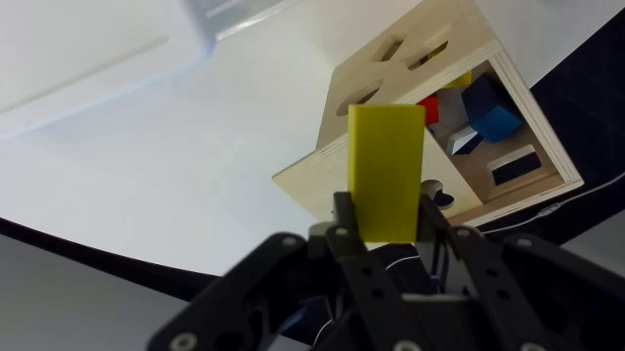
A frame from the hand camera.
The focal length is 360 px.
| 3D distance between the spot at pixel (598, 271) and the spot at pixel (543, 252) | 14mm. |
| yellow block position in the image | (387, 170) |
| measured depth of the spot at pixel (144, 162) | 503mm. |
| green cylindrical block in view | 0. |
